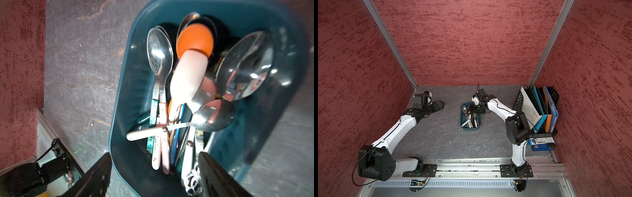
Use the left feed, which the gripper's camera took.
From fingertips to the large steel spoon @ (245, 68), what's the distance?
11.7 cm away.
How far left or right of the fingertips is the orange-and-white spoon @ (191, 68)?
That's 4.2 cm to the right.
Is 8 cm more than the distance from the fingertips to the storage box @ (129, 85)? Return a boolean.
false
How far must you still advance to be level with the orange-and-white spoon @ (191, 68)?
The orange-and-white spoon @ (191, 68): 6.6 cm.
